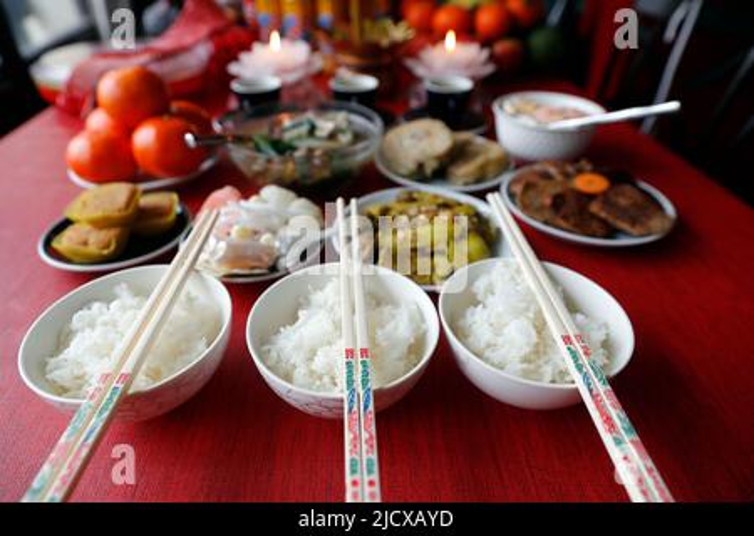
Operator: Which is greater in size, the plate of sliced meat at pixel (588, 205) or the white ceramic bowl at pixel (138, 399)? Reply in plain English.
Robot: Physically, out of the white ceramic bowl at pixel (138, 399) and the plate of sliced meat at pixel (588, 205), the larger is the plate of sliced meat.
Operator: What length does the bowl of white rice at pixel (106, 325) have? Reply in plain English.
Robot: The physical length of the bowl of white rice at pixel (106, 325) comes to roughly 11.9cm.
